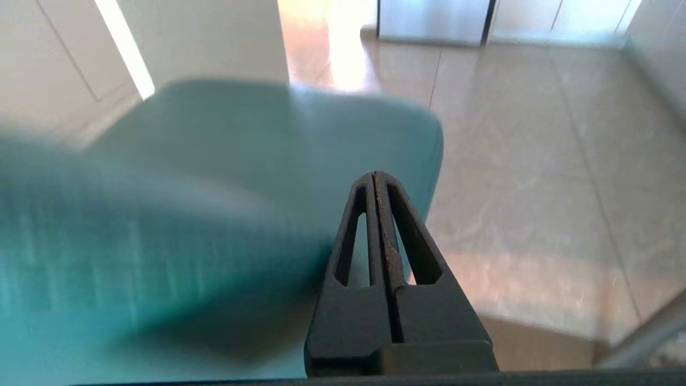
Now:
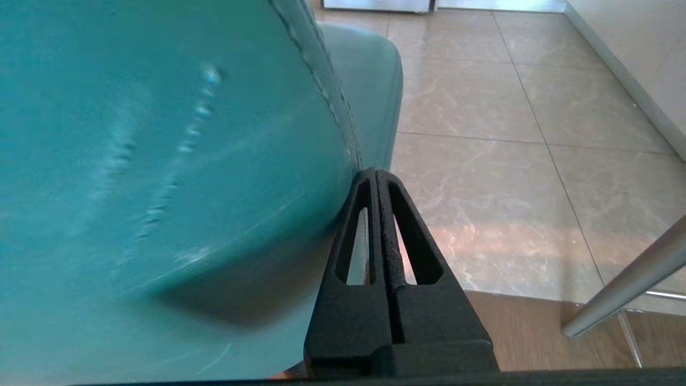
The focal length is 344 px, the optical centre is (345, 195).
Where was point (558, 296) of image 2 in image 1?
[592, 332]
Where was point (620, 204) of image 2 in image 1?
[669, 247]
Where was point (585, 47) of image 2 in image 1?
[644, 84]
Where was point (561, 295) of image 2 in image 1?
[595, 330]
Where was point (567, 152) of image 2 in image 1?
[614, 190]
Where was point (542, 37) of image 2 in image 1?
[597, 72]
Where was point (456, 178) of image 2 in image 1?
[496, 208]
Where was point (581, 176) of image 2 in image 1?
[628, 215]
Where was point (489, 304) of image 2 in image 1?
[518, 331]
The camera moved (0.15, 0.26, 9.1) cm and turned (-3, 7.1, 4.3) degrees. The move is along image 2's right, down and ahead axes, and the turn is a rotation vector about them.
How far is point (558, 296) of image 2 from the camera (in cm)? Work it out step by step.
Same point in image 1: (592, 332)
Lens distortion: small
Corrected for the turn = (592, 332) rotated by (3, -7.1, -4.3) degrees = (537, 287)
Parallax in x = 537 − 558 = -21 px
Pixels from centre = 537 − 345 = 192 px
Depth = (focal length × move right − pixels from centre × move ahead) / parallax = (344 × 0.15 − 192 × 9.1) / (-21) = (51.6 − 1747.2) / (-21) = -1695.6 / (-21) = 80.7 cm
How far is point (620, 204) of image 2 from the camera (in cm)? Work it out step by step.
Same point in image 1: (669, 247)
Lens distortion: small
Corrected for the turn = (669, 247) rotated by (3, -7.1, -4.3) degrees = (597, 204)
Parallax in x = 597 − 620 = -23 px
Pixels from centre = 597 − 345 = 252 px
Depth = (focal length × move right − pixels from centre × move ahead) / parallax = (344 × 0.15 − 252 × 9.1) / (-23) = (51.6 − 2293.2) / (-23) = -2241.6 / (-23) = 97.5 cm
